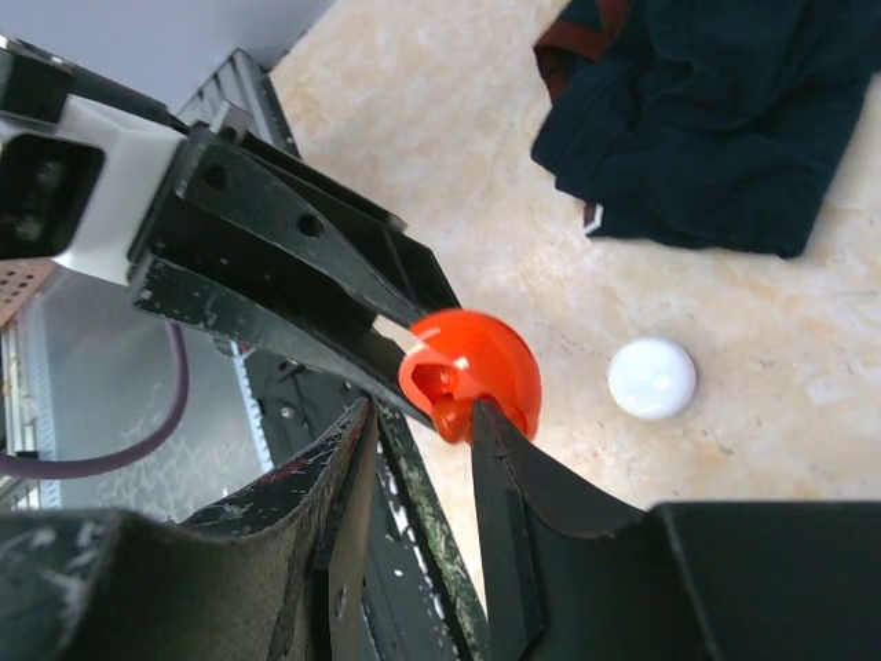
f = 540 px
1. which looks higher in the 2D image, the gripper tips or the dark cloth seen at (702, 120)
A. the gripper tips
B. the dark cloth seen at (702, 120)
B. the dark cloth seen at (702, 120)
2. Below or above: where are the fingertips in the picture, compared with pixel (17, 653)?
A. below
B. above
B. above
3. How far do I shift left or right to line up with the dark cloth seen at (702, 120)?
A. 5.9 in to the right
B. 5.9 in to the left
A. 5.9 in to the right
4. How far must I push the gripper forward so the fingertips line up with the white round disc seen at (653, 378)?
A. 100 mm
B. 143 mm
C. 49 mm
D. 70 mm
A. 100 mm
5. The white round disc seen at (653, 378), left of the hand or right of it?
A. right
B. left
A. right
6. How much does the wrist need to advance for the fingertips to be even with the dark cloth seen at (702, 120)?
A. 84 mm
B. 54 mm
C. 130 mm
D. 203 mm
D. 203 mm
